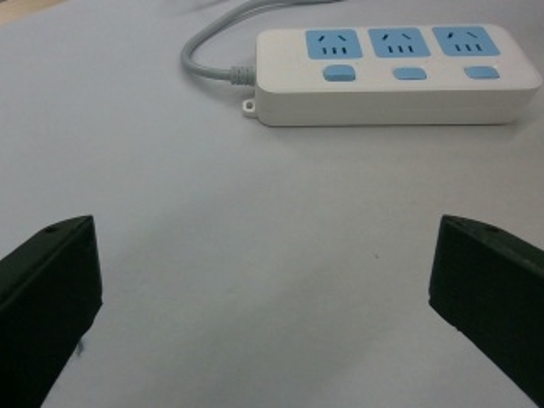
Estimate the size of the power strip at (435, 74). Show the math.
Physical size ≈ 16.6 cm
Endpoints: (257, 76), (537, 73)
Size in the image = √((537 − 257)² + (76 − 73)²) = 280 px
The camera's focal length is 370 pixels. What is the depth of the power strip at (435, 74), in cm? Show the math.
Depth = focal length × physical size / size in the image = 370 × 16.6 / 280 = 21.9 cm
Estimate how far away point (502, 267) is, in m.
0.071
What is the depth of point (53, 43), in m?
0.313
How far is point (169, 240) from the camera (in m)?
0.195
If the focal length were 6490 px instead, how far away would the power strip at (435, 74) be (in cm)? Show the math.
Depth = focal length × physical size / size in the image = 6490 × 16.6 / 280 = 384.8 cm
